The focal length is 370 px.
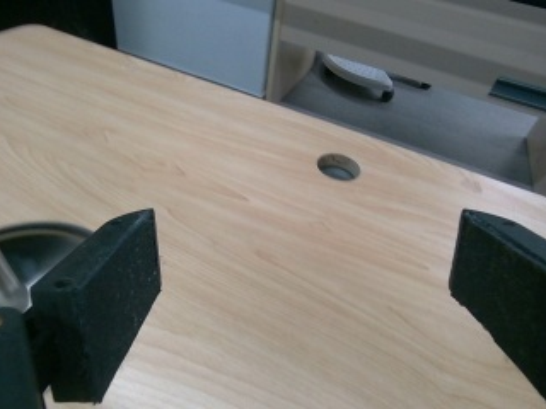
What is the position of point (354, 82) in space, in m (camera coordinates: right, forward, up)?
(0.450, 2.054, 0.678)

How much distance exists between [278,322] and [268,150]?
0.213 m

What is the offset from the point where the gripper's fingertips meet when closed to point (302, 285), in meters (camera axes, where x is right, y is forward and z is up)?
(0.015, 0.187, -0.059)

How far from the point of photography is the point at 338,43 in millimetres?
1388

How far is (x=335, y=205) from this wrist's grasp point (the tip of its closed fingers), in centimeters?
26.6

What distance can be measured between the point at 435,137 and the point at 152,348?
1.771 meters

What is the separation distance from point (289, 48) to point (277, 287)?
1.546 metres

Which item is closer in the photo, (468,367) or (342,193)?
(468,367)

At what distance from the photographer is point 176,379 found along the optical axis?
0.236 m

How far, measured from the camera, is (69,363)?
6.5 cm

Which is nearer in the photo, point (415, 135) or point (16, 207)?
point (16, 207)

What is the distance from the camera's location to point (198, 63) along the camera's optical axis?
5.385 feet

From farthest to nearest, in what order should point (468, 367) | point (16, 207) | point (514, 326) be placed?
1. point (16, 207)
2. point (468, 367)
3. point (514, 326)

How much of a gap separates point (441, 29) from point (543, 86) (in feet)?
1.227

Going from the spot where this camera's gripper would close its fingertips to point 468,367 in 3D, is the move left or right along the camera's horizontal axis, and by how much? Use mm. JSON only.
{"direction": "right", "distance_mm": 133}

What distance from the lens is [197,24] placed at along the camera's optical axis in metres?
1.524

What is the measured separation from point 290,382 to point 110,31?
5.085 feet

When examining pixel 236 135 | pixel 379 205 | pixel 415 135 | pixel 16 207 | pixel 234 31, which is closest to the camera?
pixel 16 207

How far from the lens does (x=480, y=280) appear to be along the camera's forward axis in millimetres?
88

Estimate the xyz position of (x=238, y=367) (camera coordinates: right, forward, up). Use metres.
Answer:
(-0.023, 0.246, -0.108)

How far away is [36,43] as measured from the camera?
0.545 meters

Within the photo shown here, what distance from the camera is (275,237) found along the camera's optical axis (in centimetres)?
33.3

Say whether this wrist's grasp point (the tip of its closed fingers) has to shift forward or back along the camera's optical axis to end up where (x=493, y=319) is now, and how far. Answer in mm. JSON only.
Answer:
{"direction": "back", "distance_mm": 29}

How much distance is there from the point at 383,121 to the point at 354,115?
0.143 m

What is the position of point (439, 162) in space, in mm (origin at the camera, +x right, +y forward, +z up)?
(203, 451, 51)

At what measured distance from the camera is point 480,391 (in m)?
0.255

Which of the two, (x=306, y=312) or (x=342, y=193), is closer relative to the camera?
(x=306, y=312)
